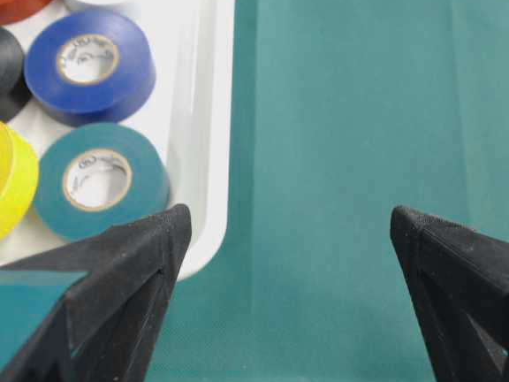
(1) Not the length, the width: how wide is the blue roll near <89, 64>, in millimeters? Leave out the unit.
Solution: 72
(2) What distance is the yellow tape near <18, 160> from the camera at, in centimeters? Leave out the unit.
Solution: 28.8
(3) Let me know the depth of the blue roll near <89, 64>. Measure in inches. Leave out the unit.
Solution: 13.9
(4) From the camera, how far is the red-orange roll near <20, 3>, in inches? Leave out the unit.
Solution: 14.0
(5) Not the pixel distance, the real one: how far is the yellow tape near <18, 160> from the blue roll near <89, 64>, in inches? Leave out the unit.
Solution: 3.6
